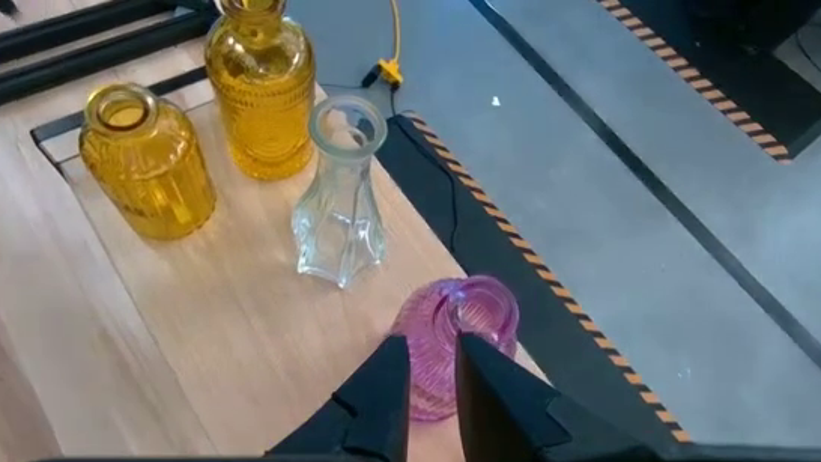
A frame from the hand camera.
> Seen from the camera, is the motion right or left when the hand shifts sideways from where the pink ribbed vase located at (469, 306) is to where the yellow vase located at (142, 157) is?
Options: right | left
left
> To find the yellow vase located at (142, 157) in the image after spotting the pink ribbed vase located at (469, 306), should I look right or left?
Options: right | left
left
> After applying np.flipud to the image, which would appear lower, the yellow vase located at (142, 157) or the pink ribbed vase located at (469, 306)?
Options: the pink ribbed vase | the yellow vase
the yellow vase
